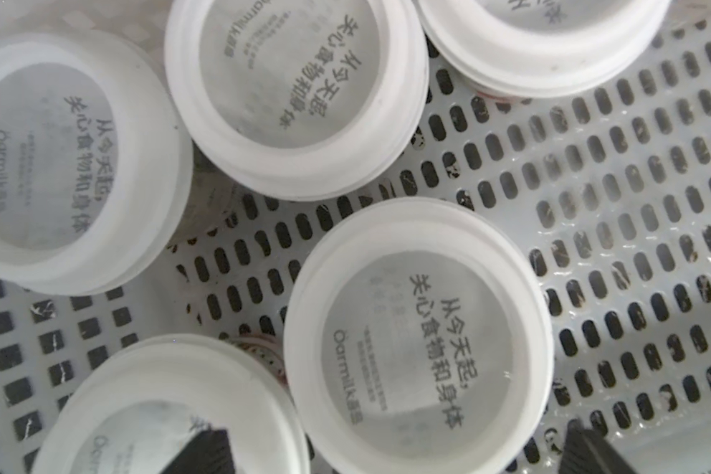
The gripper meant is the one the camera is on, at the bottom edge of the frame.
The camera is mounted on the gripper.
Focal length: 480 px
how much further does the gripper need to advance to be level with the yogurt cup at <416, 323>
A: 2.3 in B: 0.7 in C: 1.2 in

C

